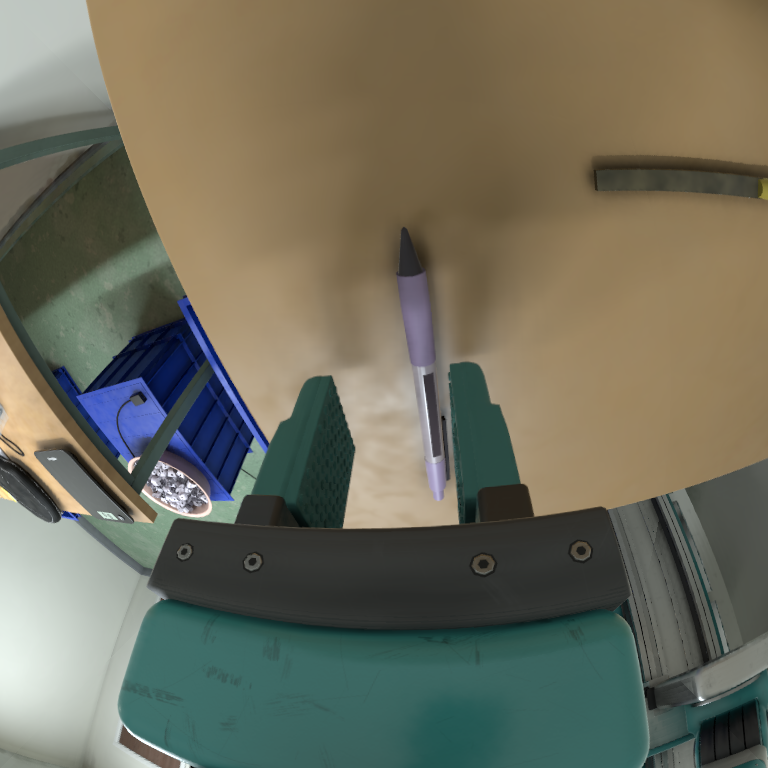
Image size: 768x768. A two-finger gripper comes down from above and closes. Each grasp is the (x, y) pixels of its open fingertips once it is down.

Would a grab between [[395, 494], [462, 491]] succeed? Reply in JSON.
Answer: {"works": false, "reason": "off_balance"}

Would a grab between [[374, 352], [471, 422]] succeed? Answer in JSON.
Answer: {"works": false, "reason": "slips"}

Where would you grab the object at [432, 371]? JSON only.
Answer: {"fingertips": [[389, 397], [465, 390]]}

